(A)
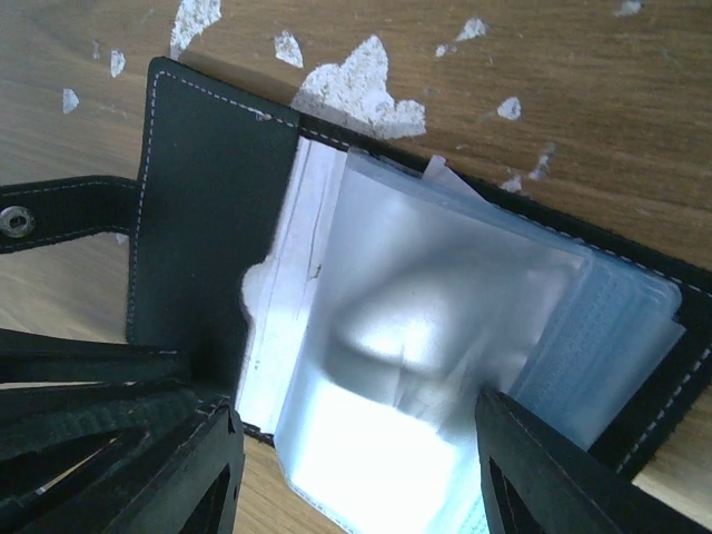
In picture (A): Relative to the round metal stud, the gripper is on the right.
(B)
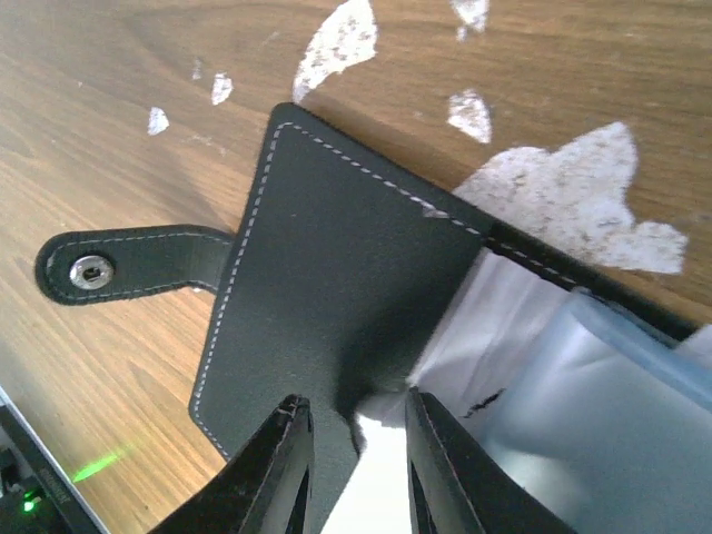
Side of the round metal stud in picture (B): left.
